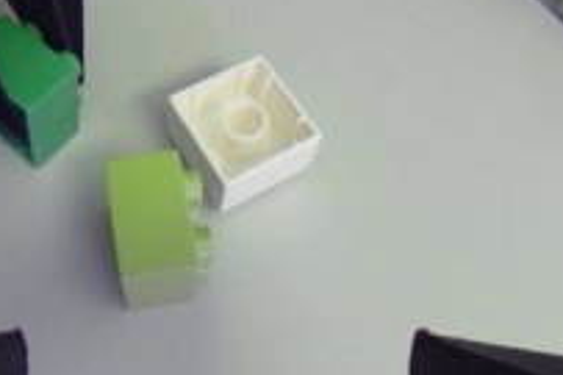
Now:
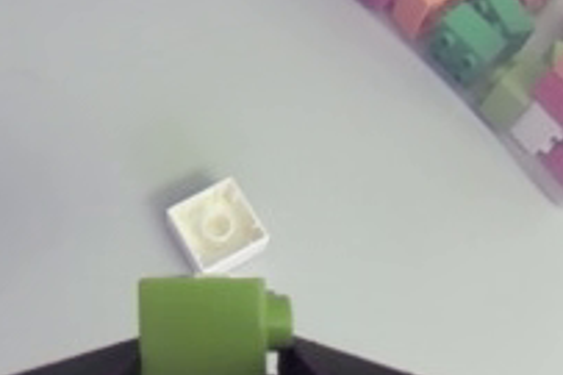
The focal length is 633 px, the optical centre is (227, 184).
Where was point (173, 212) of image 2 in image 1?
[177, 100]
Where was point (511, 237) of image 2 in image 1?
out of view
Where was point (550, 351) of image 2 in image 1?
out of view
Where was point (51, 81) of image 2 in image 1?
out of view
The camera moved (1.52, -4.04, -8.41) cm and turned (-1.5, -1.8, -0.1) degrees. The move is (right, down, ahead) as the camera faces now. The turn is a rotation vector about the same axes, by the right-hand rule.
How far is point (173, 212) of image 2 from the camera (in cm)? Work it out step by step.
Same point in image 1: (177, 100)
Lens distortion: small
Corrected for the turn = (177, 100) rotated by (1.5, 1.8, 0.1) degrees = (197, 83)
Disparity in y = 83 - 212 = -129 px
Pixels from centre = 83 - 184 = -101 px
Depth = (focal length * move down - pixels from centre * move ahead) / disparity = (633 * (-4.04) - (-101) * (-8.41)) / (-129) = (-2557.32 - 849.41) / (-129) = -3406.73 / (-129) = 26.4 cm
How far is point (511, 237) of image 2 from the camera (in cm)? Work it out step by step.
Same point in image 1: out of view, so can't triangulate
Depth ~ 29.2 cm
